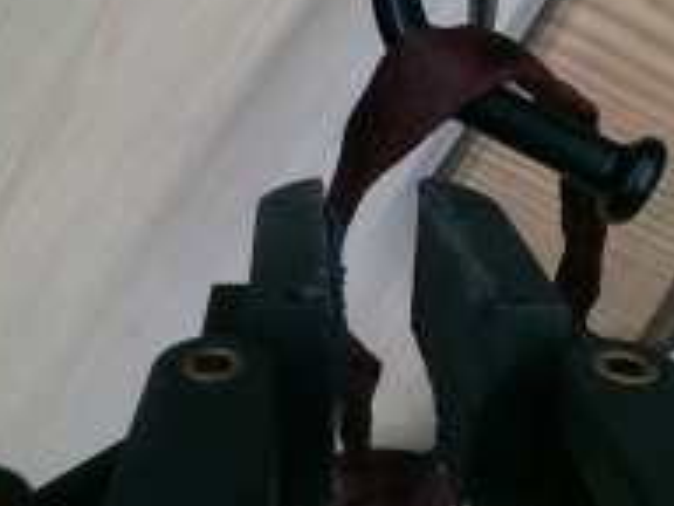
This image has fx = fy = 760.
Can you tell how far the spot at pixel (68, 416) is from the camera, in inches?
12.6 inches.
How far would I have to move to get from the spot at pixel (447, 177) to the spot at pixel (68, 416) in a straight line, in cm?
18.5 centimetres.
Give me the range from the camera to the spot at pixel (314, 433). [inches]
3.3 inches.
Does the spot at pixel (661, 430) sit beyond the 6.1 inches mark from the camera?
Nope.
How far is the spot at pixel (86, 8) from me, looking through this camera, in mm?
351 millimetres.
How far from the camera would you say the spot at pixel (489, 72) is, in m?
0.111 metres.
